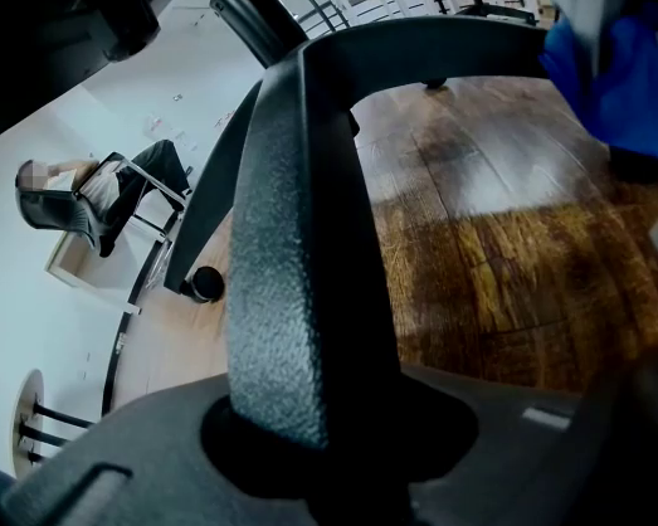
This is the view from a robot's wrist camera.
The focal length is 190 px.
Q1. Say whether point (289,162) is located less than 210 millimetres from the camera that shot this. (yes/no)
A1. Yes.

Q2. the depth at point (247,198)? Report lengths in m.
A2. 0.104 metres.

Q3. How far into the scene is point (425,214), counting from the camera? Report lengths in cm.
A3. 15.8 centimetres.

